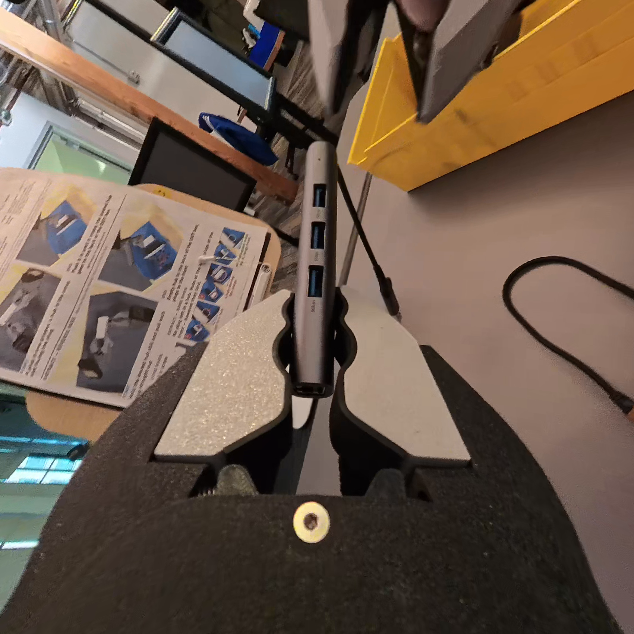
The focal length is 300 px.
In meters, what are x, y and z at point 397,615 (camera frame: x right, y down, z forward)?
(0.011, 0.040, 0.041)

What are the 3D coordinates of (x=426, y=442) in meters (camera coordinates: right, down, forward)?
(0.024, 0.027, 0.067)

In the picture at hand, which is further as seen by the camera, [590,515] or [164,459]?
[590,515]

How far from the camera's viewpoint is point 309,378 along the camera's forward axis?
9.2cm

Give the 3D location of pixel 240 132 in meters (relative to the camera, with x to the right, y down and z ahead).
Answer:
(-0.727, -1.774, 2.822)

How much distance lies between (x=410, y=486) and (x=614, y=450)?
0.209m

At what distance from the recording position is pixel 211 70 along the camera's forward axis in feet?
2.469

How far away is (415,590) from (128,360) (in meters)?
0.419

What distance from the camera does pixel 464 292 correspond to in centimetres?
30.7

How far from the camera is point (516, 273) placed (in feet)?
0.880

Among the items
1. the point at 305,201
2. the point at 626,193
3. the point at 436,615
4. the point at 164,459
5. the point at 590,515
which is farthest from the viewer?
the point at 626,193

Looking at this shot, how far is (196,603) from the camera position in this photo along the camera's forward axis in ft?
0.136

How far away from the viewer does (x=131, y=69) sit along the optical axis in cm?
409.8

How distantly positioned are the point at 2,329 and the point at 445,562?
52.1 centimetres

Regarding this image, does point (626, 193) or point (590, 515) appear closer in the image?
point (590, 515)

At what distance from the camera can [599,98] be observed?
0.248 meters

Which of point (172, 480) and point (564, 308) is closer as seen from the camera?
point (172, 480)

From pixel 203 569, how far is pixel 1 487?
719.0 cm

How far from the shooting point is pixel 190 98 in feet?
14.632

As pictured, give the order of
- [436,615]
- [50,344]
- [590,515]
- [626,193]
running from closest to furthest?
[436,615], [590,515], [626,193], [50,344]

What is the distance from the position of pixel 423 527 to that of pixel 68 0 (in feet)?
19.812

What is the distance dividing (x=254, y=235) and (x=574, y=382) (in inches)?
15.12

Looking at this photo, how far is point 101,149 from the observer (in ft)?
11.059
